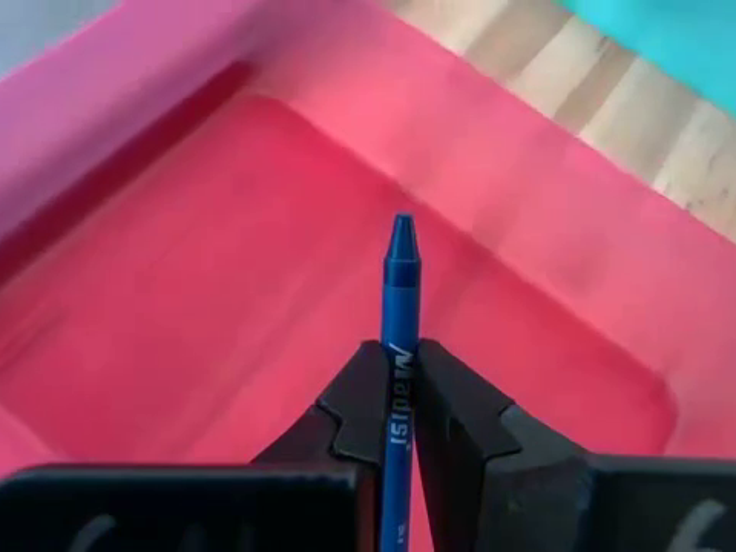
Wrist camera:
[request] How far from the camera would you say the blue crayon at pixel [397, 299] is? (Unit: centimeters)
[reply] Around 9.8 cm
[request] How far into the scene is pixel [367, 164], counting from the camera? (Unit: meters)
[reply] Around 0.226 m
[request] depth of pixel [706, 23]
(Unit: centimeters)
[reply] Around 25.8 cm
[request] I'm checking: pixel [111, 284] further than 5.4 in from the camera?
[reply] Yes
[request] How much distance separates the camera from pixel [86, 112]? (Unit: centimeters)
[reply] Around 17.0 cm
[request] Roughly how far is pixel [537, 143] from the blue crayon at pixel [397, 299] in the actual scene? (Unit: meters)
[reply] Around 0.182 m
